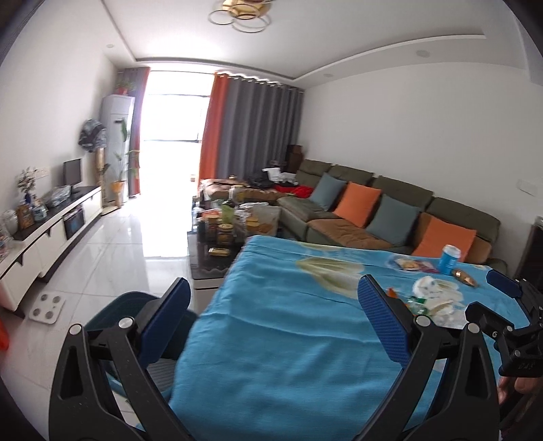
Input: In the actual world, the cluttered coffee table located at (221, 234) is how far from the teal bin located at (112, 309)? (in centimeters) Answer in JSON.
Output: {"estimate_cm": 90.1}
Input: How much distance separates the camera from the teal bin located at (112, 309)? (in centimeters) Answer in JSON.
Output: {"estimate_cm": 26.6}
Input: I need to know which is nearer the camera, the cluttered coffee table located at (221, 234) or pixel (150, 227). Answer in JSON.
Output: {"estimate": "cluttered coffee table located at (221, 234)"}
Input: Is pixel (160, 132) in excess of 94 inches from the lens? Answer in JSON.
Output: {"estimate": true}
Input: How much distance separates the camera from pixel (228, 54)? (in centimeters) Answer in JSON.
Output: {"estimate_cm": 248.1}
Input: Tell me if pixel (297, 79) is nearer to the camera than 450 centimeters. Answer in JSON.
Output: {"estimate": true}
